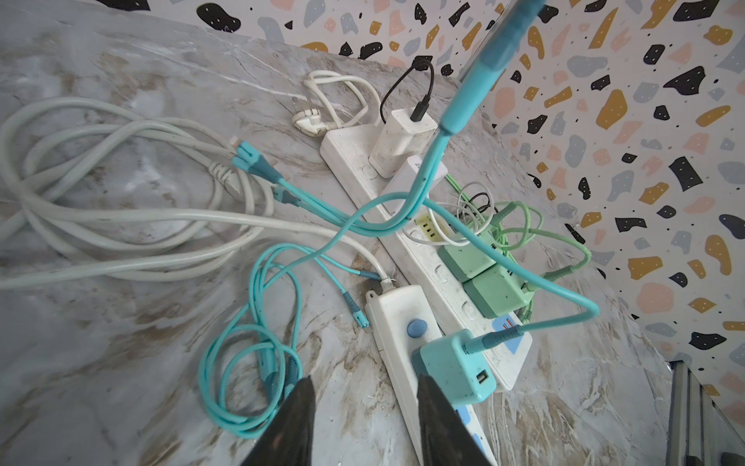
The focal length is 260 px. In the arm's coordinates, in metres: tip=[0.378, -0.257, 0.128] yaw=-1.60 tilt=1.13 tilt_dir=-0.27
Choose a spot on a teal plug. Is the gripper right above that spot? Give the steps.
Teal plug: pixel (459, 369)
Where the gripper would land: (294, 410)
Error right in the image ≈ 0.090 m
Error up in the image ≈ 0.021 m
Image right, in the arm's axes = (cos(yaw), sin(yaw)) = (cos(-1.60), sin(-1.60)) = (-0.029, -1.000)
Image up, in the arm's axes = (-sin(yaw), cos(yaw)) = (1.000, -0.029)
Move = error right × image right + error up × image up = 0.090 × (-0.029, -1.000) + 0.021 × (1.000, -0.029) = (0.018, -0.091) m
New position = tip + move = (0.378, -0.257) + (0.018, -0.091) = (0.396, -0.348) m
Distance to move = √(0.018² + (-0.091)²) = 0.093 m
Lined up (within 0.02 m)? 0.093 ≥ 0.02, so no
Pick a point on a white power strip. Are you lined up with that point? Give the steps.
White power strip: pixel (347, 144)
Where the gripper would land: (294, 410)
Error right in the image ≈ 0.011 m
Error up in the image ≈ 0.228 m
Image right, in the arm's axes = (cos(yaw), sin(yaw)) = (cos(-1.60), sin(-1.60)) = (-0.029, -1.000)
Image up, in the arm's axes = (-sin(yaw), cos(yaw)) = (1.000, -0.029)
Move = error right × image right + error up × image up = 0.011 × (-0.029, -1.000) + 0.228 × (1.000, -0.029) = (0.228, -0.018) m
New position = tip + move = (0.378, -0.257) + (0.228, -0.018) = (0.606, -0.275) m
Distance to move = √(0.228² + (-0.018)²) = 0.229 m
Lined up (within 0.02 m)? 0.229 ≥ 0.02, so no
